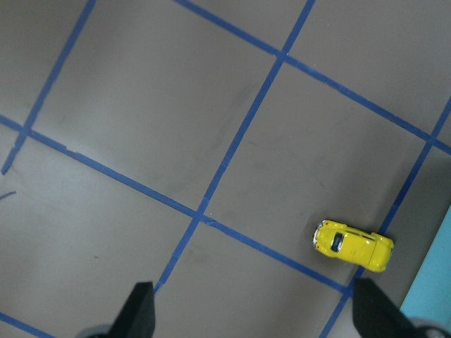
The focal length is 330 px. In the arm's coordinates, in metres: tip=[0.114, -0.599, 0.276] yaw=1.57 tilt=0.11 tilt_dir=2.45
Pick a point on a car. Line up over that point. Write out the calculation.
Car: pixel (339, 241)
Where the gripper would land: (221, 207)
Error right in the image ≈ 0.148 m
Error up in the image ≈ -0.044 m
Image right, in the arm's axes = (cos(yaw), sin(yaw)) = (cos(1.57), sin(1.57)) = (0.001, 1.000)
Image up, in the arm's axes = (-sin(yaw), cos(yaw)) = (-1.000, 0.001)
Move = error right × image right + error up × image up = 0.148 × (0.001, 1.000) + (-0.044) × (-1.000, 0.001) = (0.044, 0.148) m
Goal = tip + move = (0.114, -0.599) + (0.044, 0.148) = (0.158, -0.451) m
Distance to move = √(0.044² + 0.148²) = 0.154 m
Already lined up (within 0.02 m)? 0.154 ≥ 0.02, so no
